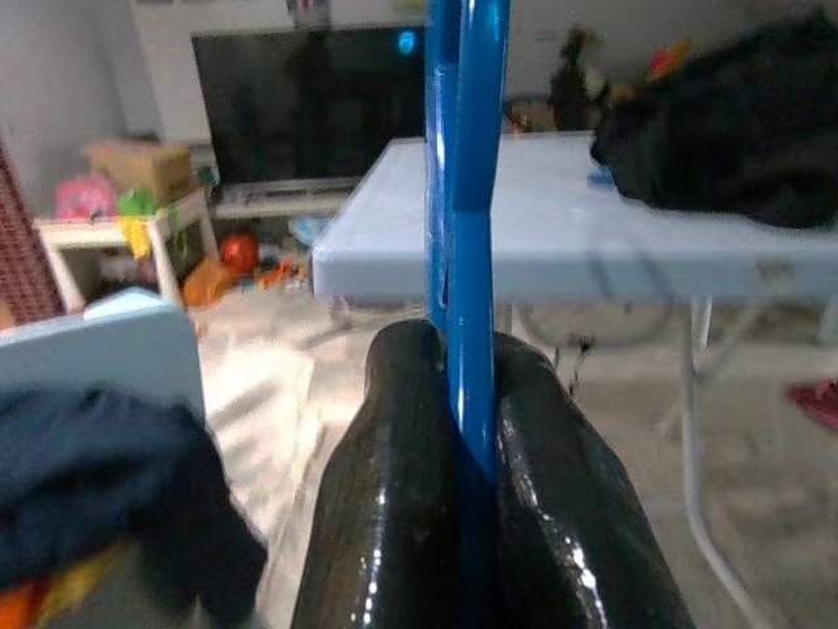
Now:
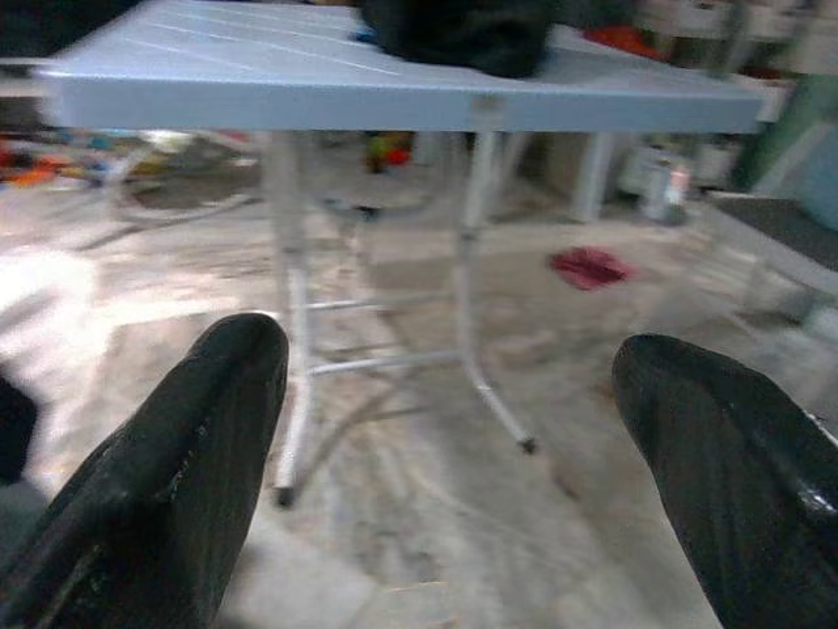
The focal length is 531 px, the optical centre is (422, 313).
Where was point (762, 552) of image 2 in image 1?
on the gripper
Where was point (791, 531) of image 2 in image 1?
on the gripper
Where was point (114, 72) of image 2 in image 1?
[371, 243]
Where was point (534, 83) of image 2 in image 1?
[836, 236]
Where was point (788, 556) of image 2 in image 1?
on the gripper
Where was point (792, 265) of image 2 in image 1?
out of view
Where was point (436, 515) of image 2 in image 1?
out of view
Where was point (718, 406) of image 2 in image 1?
on the gripper
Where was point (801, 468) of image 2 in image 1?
on the gripper
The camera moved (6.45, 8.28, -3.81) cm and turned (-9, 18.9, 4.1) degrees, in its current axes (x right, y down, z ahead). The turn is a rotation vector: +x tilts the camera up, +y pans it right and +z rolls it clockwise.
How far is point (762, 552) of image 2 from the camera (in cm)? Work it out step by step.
Match in image 1: it moves with the camera, so can't triangulate
Depth: about 6.3 cm
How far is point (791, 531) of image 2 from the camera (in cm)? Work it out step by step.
Match in image 1: it moves with the camera, so can't triangulate
Depth: about 6.0 cm
